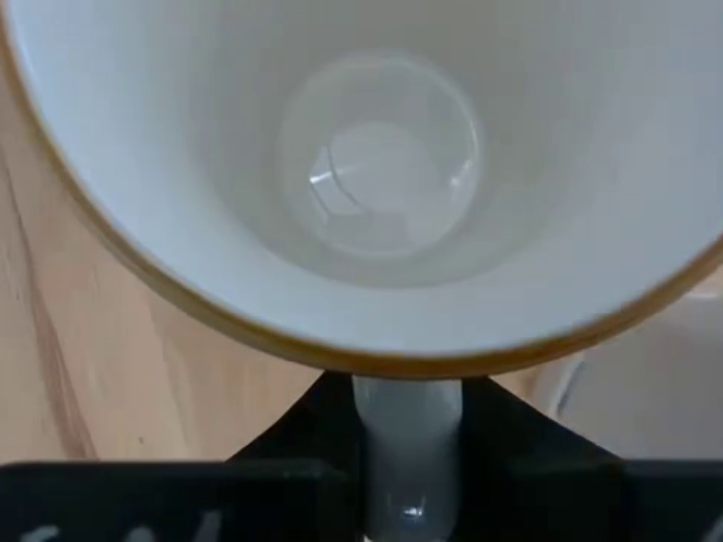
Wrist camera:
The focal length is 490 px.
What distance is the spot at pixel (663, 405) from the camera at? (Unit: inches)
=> 7.3 inches
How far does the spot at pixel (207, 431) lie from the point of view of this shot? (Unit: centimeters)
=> 23.8 centimeters
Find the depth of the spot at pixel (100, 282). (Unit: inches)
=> 9.0 inches
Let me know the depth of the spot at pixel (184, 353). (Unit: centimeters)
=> 23.7 centimeters
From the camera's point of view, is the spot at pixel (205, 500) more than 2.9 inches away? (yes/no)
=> No
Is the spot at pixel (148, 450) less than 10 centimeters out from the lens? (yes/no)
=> No
